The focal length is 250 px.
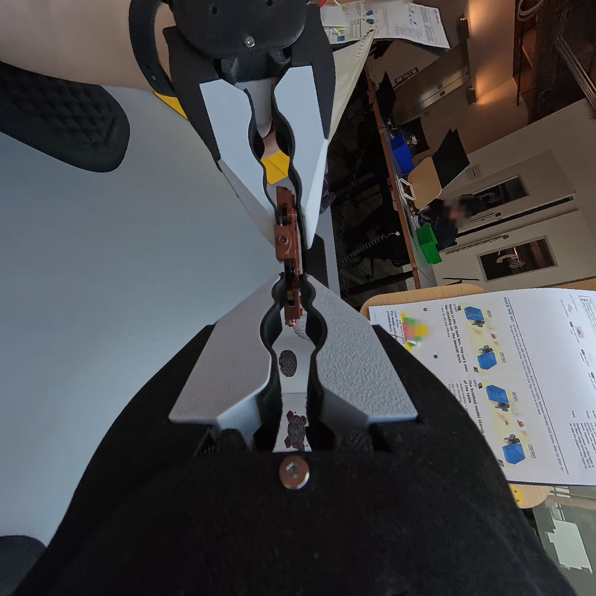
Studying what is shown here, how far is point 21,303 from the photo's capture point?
23.0 centimetres

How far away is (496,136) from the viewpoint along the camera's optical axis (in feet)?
15.98

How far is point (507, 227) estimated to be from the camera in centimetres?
388.3

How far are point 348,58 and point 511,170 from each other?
5129 mm

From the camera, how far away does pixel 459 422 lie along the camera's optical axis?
6.3 cm

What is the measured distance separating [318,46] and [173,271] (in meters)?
0.30

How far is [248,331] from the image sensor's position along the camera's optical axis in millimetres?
92

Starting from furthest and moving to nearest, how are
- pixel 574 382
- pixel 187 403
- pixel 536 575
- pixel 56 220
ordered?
pixel 574 382, pixel 56 220, pixel 187 403, pixel 536 575

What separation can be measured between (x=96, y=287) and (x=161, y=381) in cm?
27.7

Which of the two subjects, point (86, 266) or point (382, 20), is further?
point (382, 20)

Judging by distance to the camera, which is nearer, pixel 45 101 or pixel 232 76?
pixel 232 76

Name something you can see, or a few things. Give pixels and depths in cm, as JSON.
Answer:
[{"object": "printed sheet", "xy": [516, 371], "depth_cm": 39.7}]

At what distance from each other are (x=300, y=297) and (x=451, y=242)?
2.84 m

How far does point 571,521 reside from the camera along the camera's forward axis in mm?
2700

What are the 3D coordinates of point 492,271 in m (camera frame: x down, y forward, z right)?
(-0.419, 3.899, 3.032)

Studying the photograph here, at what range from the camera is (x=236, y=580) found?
3.8cm

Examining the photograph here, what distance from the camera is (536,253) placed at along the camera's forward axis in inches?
142.41

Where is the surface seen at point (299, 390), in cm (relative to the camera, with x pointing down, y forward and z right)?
(14.3, 38.8, 0.2)
